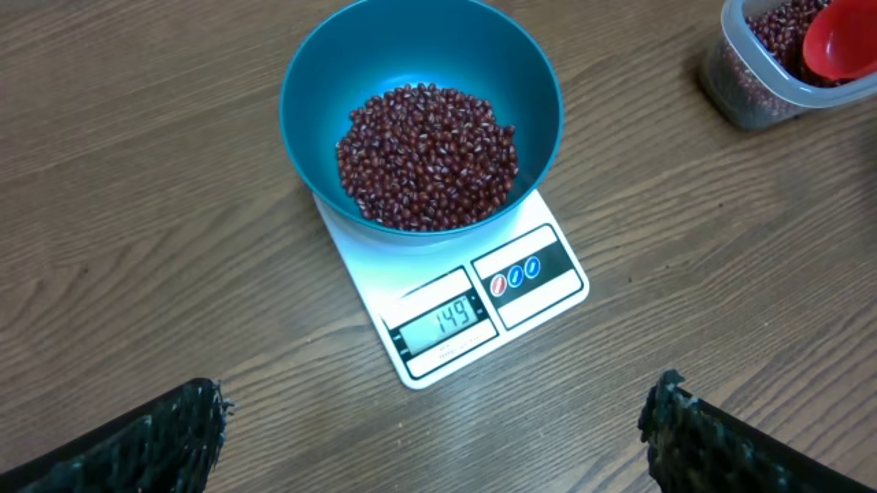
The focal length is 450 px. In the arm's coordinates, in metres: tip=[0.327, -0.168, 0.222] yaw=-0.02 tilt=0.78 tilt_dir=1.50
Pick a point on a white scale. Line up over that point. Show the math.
White scale: pixel (458, 293)
Going straight down, the gripper lands at: (419, 400)
Offset right in the picture ≈ 0.026 m
Offset up in the picture ≈ 0.074 m
Picture right, in the arm's axes = (cos(yaw), sin(yaw)) = (cos(-0.02), sin(-0.02)) = (1.000, -0.020)
Picture up, in the arm's axes = (-sin(yaw), cos(yaw)) = (0.020, 1.000)
Move = offset right × picture right + offset up × picture up = 0.026 × (1.000, -0.020) + 0.074 × (0.020, 1.000) = (0.027, 0.073) m
New position = tip + move = (0.327, -0.168) + (0.027, 0.073) = (0.354, -0.095) m
Distance to move = √(0.027² + 0.073²) = 0.078 m
Lined up before moving (within 0.02 m)? 0.078 ≥ 0.02, so no
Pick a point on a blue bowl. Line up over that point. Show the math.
Blue bowl: pixel (391, 43)
Going straight down, the gripper lands at: (419, 400)
Offset right in the picture ≈ -0.028 m
Offset up in the picture ≈ 0.239 m
Picture right, in the arm's axes = (cos(yaw), sin(yaw)) = (cos(-0.02), sin(-0.02)) = (1.000, -0.020)
Picture up, in the arm's axes = (-sin(yaw), cos(yaw)) = (0.020, 1.000)
Move = offset right × picture right + offset up × picture up = -0.028 × (1.000, -0.020) + 0.239 × (0.020, 1.000) = (-0.023, 0.240) m
New position = tip + move = (0.327, -0.168) + (-0.023, 0.240) = (0.304, 0.072) m
Distance to move = √((-0.023)² + 0.240²) = 0.241 m
Lined up before moving (within 0.02 m)? 0.241 ≥ 0.02, so no
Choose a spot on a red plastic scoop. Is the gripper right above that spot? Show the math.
Red plastic scoop: pixel (842, 33)
Going straight down, the gripper lands at: (419, 400)
Offset right in the picture ≈ 0.312 m
Offset up in the picture ≈ 0.268 m
Picture right, in the arm's axes = (cos(yaw), sin(yaw)) = (cos(-0.02), sin(-0.02)) = (1.000, -0.020)
Picture up, in the arm's axes = (-sin(yaw), cos(yaw)) = (0.020, 1.000)
Move = offset right × picture right + offset up × picture up = 0.312 × (1.000, -0.020) + 0.268 × (0.020, 1.000) = (0.317, 0.262) m
New position = tip + move = (0.327, -0.168) + (0.317, 0.262) = (0.644, 0.094) m
Distance to move = √(0.317² + 0.262²) = 0.411 m
Lined up (within 0.02 m)? 0.411 ≥ 0.02, so no
